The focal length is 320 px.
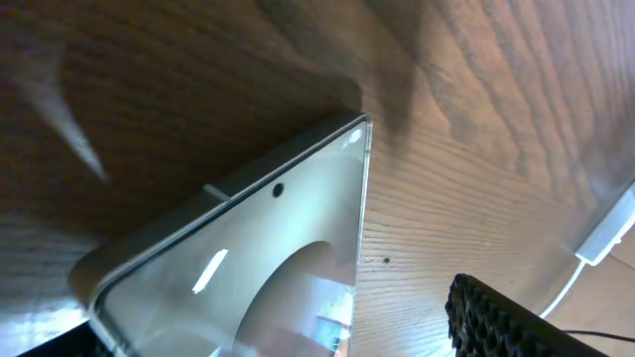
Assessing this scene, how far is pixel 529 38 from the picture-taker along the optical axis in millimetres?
135

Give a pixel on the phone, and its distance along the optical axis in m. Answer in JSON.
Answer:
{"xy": [249, 268], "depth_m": 0.082}

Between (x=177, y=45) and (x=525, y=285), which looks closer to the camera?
(x=177, y=45)

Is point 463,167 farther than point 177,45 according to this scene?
Yes

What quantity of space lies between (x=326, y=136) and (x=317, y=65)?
0.76 inches

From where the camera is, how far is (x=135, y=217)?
8.0 centimetres

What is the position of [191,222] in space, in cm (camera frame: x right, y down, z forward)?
(-2.6, 0.9, 6.6)

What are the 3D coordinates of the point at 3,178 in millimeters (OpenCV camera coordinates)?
(-61, 0, 62)

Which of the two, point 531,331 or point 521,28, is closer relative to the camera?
point 531,331

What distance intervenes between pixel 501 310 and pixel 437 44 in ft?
0.271

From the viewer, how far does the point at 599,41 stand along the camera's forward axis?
17.2 cm

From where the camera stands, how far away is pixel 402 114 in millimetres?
115

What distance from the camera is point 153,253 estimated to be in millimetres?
62

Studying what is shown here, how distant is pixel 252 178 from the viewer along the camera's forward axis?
0.077 meters

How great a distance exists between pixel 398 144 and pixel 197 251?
3.27 inches

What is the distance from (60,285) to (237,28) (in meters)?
0.076

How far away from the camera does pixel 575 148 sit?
241 mm

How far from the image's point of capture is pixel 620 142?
1.000 ft
